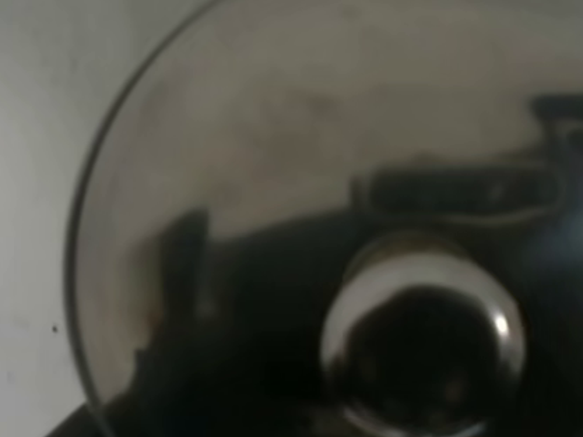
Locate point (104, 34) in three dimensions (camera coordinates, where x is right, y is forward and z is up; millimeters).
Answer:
(-41, 190, 41)

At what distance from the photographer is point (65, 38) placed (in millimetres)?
192

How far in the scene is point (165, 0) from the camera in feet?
0.61

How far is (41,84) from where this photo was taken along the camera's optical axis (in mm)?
193

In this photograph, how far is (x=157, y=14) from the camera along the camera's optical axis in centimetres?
18.7

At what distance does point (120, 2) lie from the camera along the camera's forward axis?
18.9 centimetres

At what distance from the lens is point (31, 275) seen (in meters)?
0.20

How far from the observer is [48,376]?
0.20 meters

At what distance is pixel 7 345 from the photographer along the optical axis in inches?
7.81

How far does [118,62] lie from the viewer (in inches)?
7.46

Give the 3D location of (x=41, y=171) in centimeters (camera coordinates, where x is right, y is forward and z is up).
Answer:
(-5.6, 19.5, 1.1)
